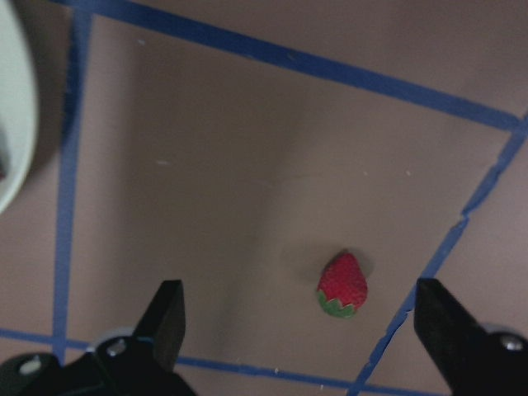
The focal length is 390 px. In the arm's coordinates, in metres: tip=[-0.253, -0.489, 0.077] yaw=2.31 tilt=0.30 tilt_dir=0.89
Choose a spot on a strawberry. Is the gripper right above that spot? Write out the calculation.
Strawberry: pixel (341, 288)
Where the gripper would land: (285, 196)
Offset right in the image ≈ 0.031 m
Offset up in the image ≈ -0.053 m
Image right, in the arm's axes = (cos(yaw), sin(yaw)) = (cos(2.31), sin(2.31)) = (-0.674, 0.739)
Image up, in the arm's axes = (-sin(yaw), cos(yaw)) = (-0.739, -0.674)
Move = offset right × image right + offset up × image up = 0.031 × (-0.674, 0.739) + (-0.053) × (-0.739, -0.674) = (0.018, 0.059) m
New position = tip + move = (-0.253, -0.489) + (0.018, 0.059) = (-0.235, -0.430) m
Distance to move = √(0.018² + 0.059²) = 0.062 m
Lined up (within 0.02 m)? 0.062 ≥ 0.02, so no
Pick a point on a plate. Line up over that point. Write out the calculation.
Plate: pixel (19, 106)
Where the gripper would land: (285, 196)
Offset right in the image ≈ -0.125 m
Offset up in the image ≈ 0.065 m
Image right, in the arm's axes = (cos(yaw), sin(yaw)) = (cos(2.31), sin(2.31)) = (-0.674, 0.739)
Image up, in the arm's axes = (-sin(yaw), cos(yaw)) = (-0.739, -0.674)
Move = offset right × image right + offset up × image up = -0.125 × (-0.674, 0.739) + 0.065 × (-0.739, -0.674) = (0.036, -0.136) m
New position = tip + move = (-0.253, -0.489) + (0.036, -0.136) = (-0.217, -0.625) m
Distance to move = √(0.036² + (-0.136)²) = 0.141 m
Lined up already (within 0.02 m)? 0.141 ≥ 0.02, so no
